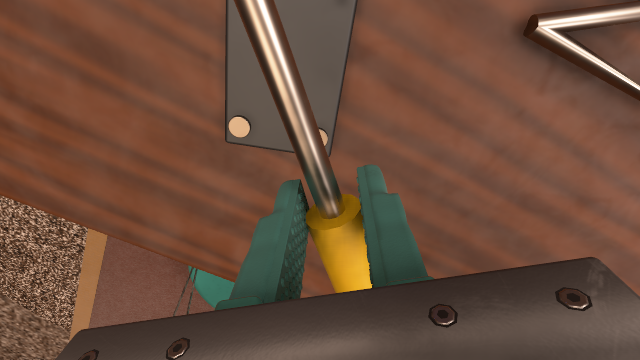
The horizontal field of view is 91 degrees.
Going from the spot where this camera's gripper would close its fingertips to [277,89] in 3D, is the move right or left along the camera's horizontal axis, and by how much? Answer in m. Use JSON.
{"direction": "left", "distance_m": 0.021}

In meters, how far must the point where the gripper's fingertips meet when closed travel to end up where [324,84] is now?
0.142

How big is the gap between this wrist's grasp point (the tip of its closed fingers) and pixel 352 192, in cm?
17.2

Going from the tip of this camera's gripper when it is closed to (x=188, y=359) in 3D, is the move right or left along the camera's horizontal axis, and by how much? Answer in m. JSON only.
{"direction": "left", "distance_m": 0.031}

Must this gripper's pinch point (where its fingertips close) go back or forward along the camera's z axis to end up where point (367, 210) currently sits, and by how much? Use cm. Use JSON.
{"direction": "back", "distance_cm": 4.0}

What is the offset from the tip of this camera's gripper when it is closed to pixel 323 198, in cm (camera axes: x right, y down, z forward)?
(-0.5, 0.2, -2.2)

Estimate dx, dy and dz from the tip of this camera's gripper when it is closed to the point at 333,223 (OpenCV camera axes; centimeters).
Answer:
(0.0, 1.3, -2.1)

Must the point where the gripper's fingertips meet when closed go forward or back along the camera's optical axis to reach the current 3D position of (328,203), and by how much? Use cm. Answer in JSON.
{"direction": "back", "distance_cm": 2.1}

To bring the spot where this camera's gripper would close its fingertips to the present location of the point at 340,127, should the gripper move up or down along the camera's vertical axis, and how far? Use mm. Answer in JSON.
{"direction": "up", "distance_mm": 53}

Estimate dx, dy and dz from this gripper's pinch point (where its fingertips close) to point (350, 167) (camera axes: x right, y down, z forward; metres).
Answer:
(0.024, -0.017, 0.157)

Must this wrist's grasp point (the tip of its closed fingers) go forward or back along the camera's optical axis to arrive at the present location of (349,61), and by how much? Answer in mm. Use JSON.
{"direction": "forward", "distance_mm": 112}

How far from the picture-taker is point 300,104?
0.113 m

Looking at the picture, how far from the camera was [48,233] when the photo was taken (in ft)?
4.516

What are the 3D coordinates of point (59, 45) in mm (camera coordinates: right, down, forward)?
(-220, -114, 268)

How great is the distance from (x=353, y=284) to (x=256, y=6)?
0.116 m

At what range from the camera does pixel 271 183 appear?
0.321m

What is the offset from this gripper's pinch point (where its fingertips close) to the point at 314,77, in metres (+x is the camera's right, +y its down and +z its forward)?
(-0.011, -0.090, 0.111)

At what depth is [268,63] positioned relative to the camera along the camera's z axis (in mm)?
105
